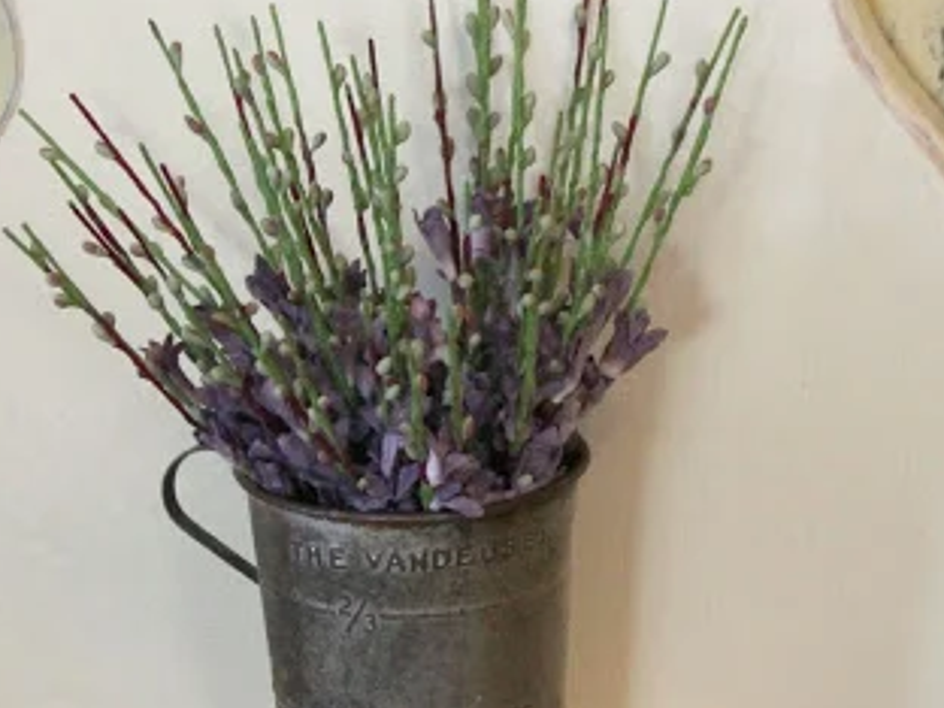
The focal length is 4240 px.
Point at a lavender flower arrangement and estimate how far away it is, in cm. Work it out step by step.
Position in the image: (367, 307)
Opposite edges: (95, 331), (706, 173)
Size in the image = √((706 - 95)² + (331 - 173)²) = 631 px
Real size ≈ 14.0 cm
Depth = focal length · real size / size in the image = 4240 · 14.0 / 631 = 94.1 cm
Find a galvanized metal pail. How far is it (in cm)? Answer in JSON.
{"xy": [416, 667], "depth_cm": 94.0}
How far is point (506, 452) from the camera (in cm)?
93.8
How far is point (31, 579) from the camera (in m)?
1.047
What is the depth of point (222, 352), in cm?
94.3
